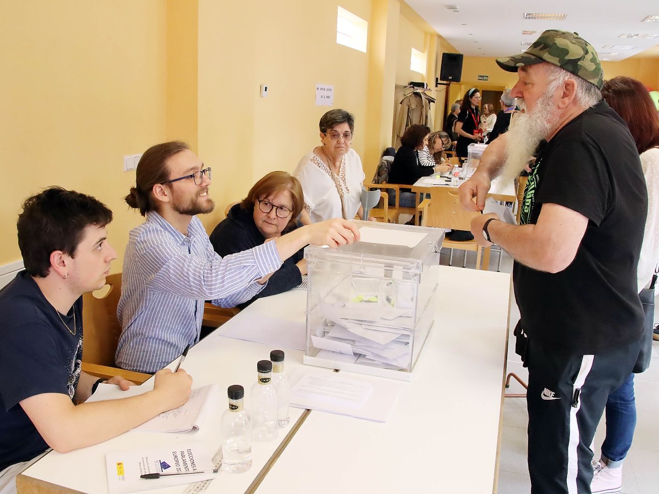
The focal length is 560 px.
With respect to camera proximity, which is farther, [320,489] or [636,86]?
[636,86]

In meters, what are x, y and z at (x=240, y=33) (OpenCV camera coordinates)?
(-0.57, -1.38, 3.59)

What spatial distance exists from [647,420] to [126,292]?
2.71 m

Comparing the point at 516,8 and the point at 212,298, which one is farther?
the point at 516,8

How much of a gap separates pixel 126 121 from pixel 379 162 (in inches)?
192

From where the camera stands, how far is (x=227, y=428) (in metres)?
1.21

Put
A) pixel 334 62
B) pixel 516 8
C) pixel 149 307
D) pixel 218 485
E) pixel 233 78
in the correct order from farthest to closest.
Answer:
1. pixel 516 8
2. pixel 334 62
3. pixel 233 78
4. pixel 149 307
5. pixel 218 485

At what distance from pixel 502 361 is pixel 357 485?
80 cm

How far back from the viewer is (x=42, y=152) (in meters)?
2.33

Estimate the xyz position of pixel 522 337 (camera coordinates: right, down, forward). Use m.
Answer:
(0.64, 0.30, 1.88)

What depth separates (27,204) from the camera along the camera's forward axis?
1.43 metres

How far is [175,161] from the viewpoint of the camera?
2.01m

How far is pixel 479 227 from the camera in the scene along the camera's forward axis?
183cm

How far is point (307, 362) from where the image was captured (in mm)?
1665

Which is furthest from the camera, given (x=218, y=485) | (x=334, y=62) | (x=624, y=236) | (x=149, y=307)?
(x=334, y=62)

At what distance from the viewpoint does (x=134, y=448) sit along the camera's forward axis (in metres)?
1.23

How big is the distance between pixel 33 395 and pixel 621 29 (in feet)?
40.2

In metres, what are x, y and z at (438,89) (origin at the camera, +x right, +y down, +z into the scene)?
(2.70, -3.91, 13.87)

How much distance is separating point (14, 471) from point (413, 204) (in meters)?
5.18

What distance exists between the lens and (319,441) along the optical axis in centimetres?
128

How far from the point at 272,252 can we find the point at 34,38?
4.80 feet

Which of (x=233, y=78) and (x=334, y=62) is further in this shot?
(x=334, y=62)

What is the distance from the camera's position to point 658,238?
200 cm
